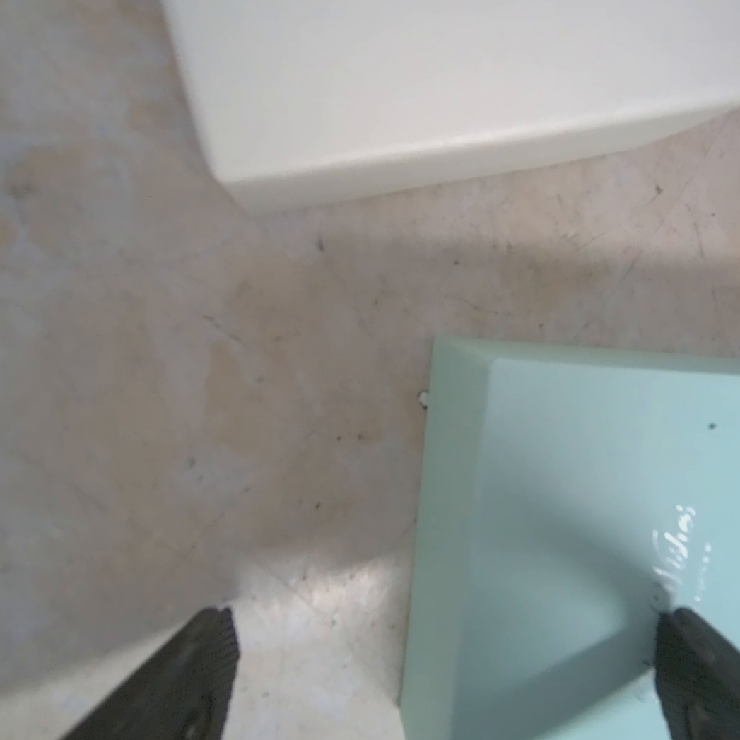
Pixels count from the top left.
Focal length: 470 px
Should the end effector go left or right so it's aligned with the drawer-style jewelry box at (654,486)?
right

